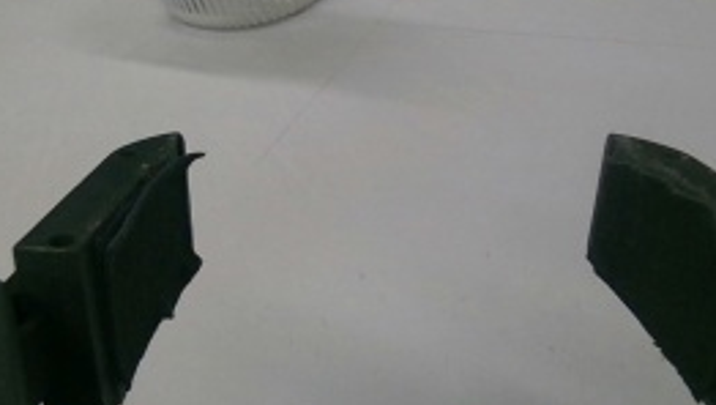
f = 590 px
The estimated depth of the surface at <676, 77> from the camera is 27 centimeters.
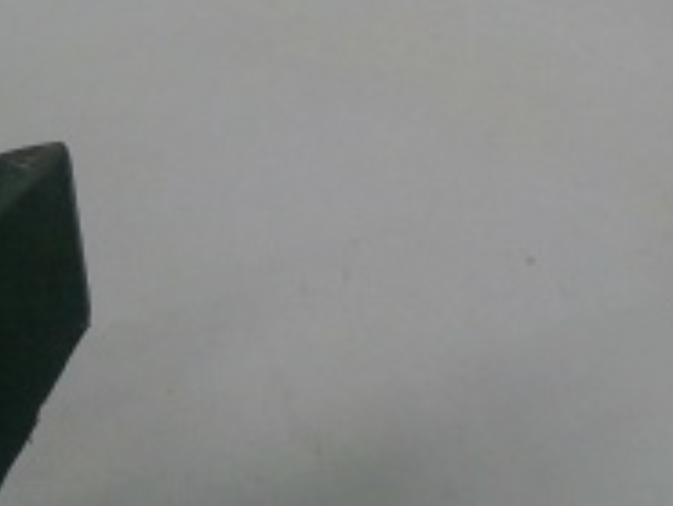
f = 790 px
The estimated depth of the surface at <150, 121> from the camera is 19 centimeters.
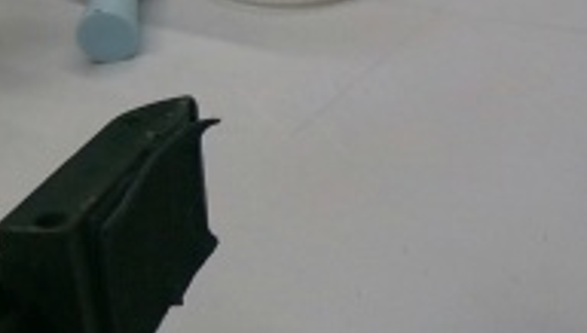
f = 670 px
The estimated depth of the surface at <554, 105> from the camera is 27 centimeters.
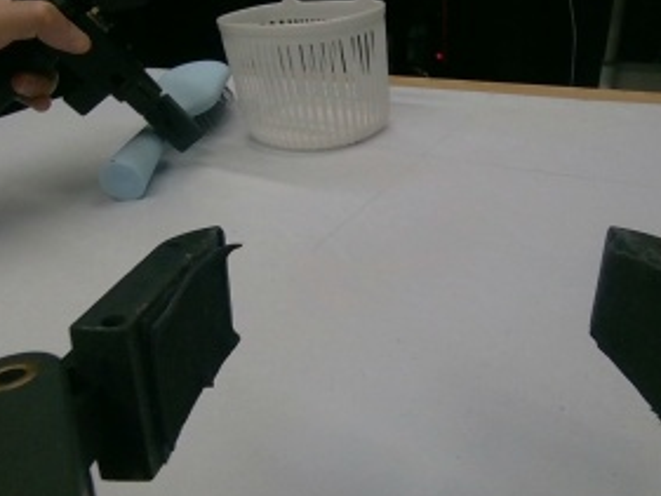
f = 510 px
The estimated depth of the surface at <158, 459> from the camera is 7 centimeters.
